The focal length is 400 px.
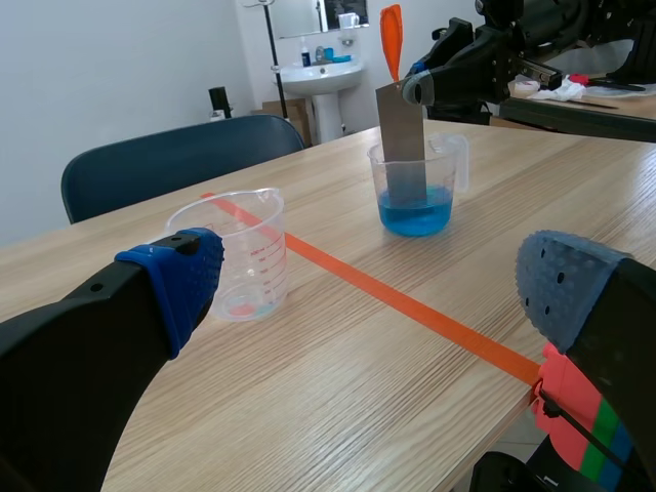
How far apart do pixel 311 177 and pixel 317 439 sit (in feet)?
1.551

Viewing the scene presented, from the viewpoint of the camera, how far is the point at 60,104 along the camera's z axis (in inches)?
71.36

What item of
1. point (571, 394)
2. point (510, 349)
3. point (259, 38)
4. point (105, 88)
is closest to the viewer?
point (571, 394)

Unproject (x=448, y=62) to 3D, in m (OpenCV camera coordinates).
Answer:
(0.099, -0.163, 0.340)

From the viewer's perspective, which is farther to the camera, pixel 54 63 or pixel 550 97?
pixel 54 63

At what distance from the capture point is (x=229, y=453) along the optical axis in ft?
0.749

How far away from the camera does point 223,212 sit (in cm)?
35.7

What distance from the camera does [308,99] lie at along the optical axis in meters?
2.555

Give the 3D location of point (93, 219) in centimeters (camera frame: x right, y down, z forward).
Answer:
(-35.0, -4.9, 58.8)

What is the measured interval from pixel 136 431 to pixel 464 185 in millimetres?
448

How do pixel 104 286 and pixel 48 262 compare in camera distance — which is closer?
pixel 104 286

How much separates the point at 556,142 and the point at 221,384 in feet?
2.134

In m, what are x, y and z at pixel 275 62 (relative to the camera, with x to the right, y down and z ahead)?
(-0.321, -1.094, 2.289)

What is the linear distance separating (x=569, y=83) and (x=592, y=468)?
931mm

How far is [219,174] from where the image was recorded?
762mm

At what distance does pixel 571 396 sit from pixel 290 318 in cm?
20.2

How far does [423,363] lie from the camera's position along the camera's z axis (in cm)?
27.1

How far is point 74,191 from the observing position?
2.098 ft

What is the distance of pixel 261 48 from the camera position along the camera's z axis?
7.895ft

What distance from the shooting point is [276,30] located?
94.35 inches

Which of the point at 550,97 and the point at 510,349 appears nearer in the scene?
the point at 510,349

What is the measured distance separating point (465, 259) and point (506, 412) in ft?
0.569

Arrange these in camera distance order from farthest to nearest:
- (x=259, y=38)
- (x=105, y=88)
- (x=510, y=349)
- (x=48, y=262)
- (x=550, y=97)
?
1. (x=259, y=38)
2. (x=105, y=88)
3. (x=550, y=97)
4. (x=48, y=262)
5. (x=510, y=349)
